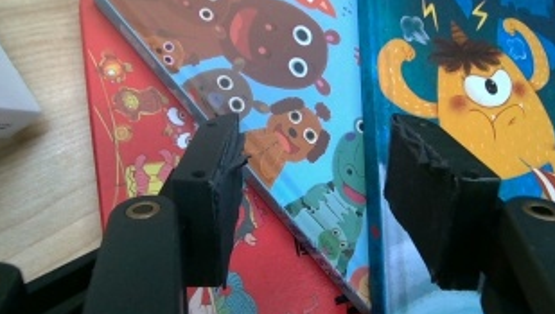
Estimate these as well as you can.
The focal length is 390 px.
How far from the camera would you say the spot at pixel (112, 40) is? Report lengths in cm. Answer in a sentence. The z-distance from the camera to the spot at pixel (112, 40) is 14.7 cm.
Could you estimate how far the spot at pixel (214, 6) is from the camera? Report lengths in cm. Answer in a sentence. The camera is separated from the spot at pixel (214, 6) by 15.5 cm.
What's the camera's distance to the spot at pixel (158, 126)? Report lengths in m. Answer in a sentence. The camera sees the spot at pixel (158, 126) at a depth of 0.146 m.
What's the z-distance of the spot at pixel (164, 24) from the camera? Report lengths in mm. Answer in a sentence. In camera coordinates, the spot at pixel (164, 24) has a depth of 145 mm.
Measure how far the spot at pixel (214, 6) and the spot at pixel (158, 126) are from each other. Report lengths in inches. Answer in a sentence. The segment joining the spot at pixel (214, 6) and the spot at pixel (158, 126) has a length of 2.1 in.
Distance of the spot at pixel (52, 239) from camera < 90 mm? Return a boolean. false
